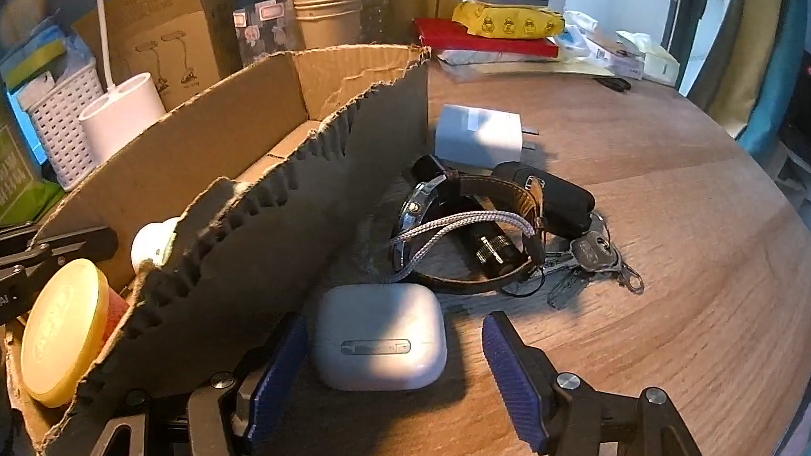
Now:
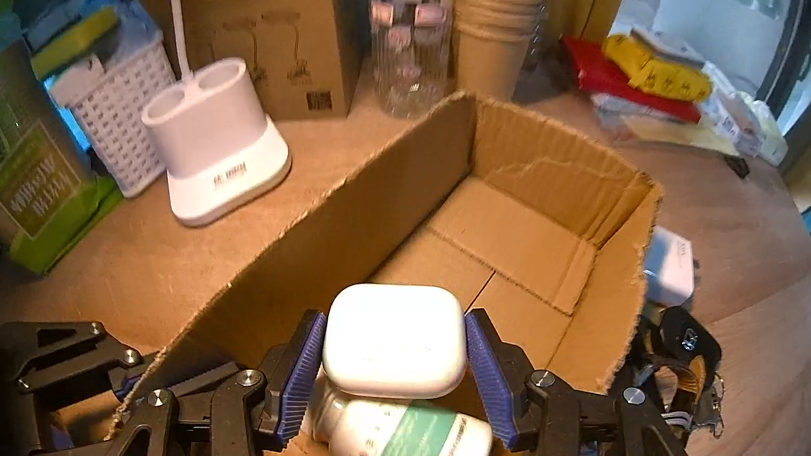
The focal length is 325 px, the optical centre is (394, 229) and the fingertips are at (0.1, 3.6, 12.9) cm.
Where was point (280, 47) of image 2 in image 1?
[174, 60]
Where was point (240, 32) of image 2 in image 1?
[148, 52]
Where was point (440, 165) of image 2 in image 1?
[276, 112]
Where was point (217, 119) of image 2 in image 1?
[131, 120]
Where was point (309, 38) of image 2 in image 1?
[193, 49]
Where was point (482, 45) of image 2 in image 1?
[315, 25]
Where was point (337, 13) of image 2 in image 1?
[212, 28]
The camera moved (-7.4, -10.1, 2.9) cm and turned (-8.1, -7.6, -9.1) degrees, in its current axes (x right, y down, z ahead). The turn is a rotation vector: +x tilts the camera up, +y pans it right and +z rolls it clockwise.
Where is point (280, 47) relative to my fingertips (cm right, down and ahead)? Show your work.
In image 1: (174, 60)
Lens distortion: too large to triangulate
Estimated depth ~ 21.2 cm
Right of the camera ~ -8.9 cm
Down from the camera ~ -14.2 cm
From the fingertips = (right, down, depth) - fingertips = (-8.9, -14.2, 21.2) - (0.1, 3.6, 12.9) = (-9.0, -17.8, 8.3) cm
Would closing now pinch that exact spot? no
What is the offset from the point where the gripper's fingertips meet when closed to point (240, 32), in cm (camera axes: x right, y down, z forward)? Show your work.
In image 1: (148, 52)
Lens distortion: too large to triangulate
Estimated depth ~ 19.7 cm
Right of the camera ~ -12.0 cm
Down from the camera ~ -15.3 cm
From the fingertips = (right, down, depth) - fingertips = (-12.0, -15.3, 19.7) - (0.1, 3.6, 12.9) = (-12.1, -18.9, 6.8) cm
Would closing now pinch that exact spot? no
